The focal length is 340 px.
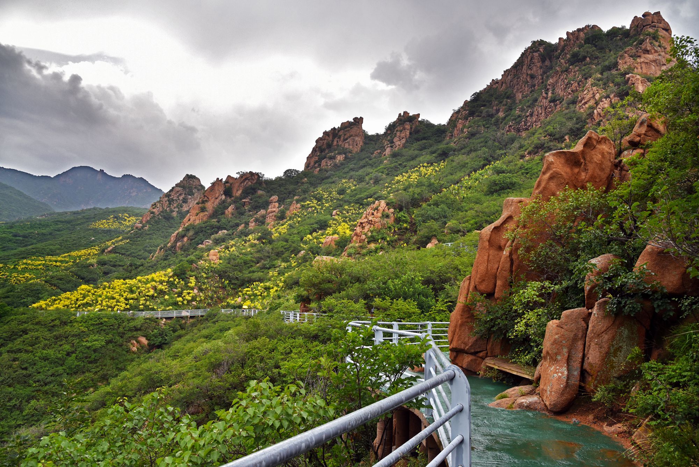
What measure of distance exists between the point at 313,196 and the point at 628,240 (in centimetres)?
6374

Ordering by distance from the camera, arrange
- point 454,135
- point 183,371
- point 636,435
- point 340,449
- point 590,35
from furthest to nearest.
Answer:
1. point 454,135
2. point 590,35
3. point 183,371
4. point 636,435
5. point 340,449

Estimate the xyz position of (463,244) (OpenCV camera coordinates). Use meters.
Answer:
(6.87, 0.65, 20.75)

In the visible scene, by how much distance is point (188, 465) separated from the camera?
7.73 feet

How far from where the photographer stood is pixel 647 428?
4.23m

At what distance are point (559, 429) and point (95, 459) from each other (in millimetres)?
5966

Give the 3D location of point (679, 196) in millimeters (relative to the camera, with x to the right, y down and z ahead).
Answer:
(5767, -647, 6016)

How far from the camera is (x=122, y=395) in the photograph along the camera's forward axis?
16.6 meters

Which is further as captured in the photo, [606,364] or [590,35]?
[590,35]

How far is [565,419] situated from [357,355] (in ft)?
13.6

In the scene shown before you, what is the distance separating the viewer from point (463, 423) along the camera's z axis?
1.81 meters

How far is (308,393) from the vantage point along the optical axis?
6.64 meters

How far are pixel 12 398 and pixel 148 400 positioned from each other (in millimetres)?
25053

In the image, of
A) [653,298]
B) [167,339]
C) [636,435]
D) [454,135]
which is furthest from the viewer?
[454,135]

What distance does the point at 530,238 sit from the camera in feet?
28.3

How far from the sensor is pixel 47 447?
12.0ft

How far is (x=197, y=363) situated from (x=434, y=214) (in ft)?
75.8

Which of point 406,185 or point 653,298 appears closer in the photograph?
point 653,298

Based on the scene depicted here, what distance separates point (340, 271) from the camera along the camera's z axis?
65.3ft

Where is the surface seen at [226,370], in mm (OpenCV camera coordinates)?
(-4579, 5105, 12812)

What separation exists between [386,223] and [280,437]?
29.5 metres

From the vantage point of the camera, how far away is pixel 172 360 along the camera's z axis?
69.4 ft

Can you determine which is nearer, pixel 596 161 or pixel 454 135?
pixel 596 161
